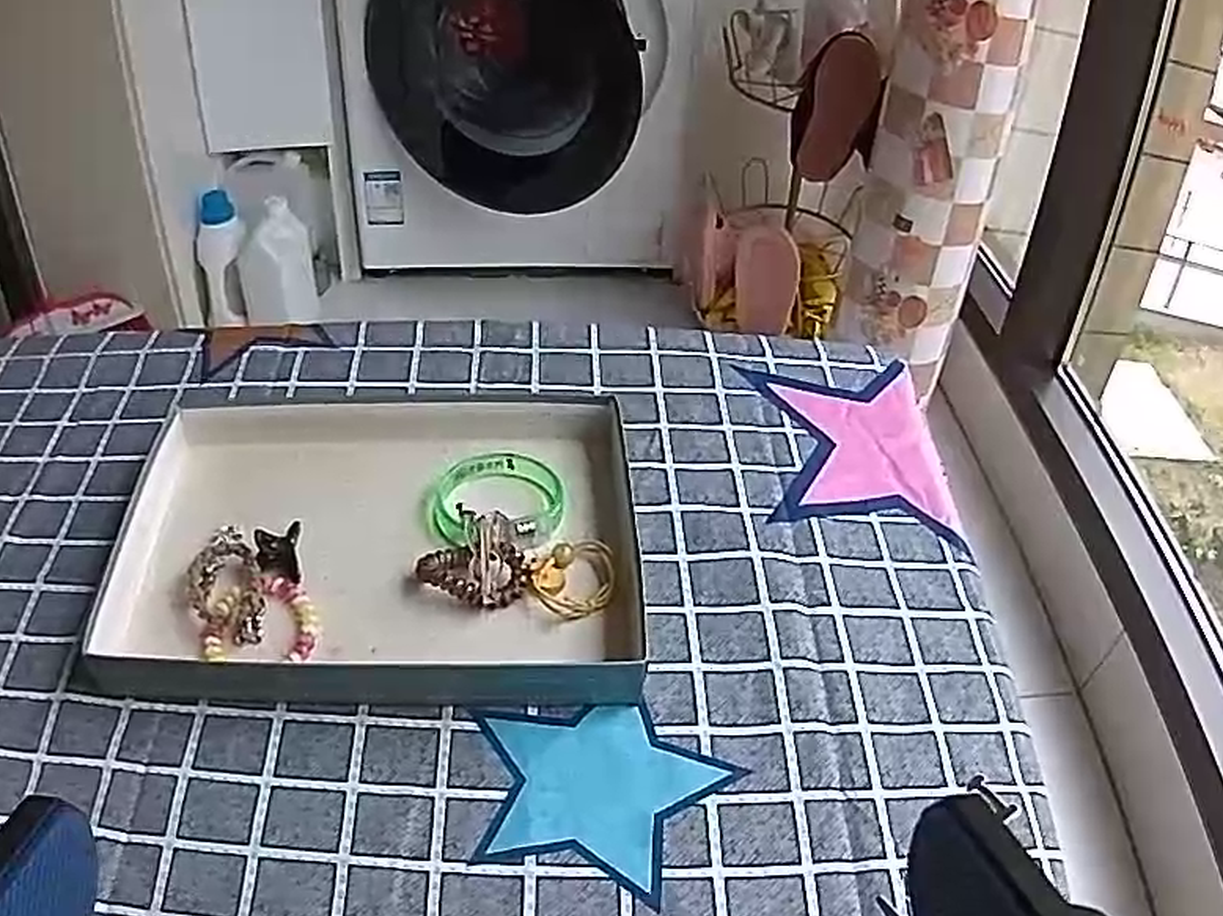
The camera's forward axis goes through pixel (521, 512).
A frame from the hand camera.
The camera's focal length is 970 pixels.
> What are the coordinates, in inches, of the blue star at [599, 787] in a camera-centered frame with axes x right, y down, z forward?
(1.9, 4.8, 17.7)
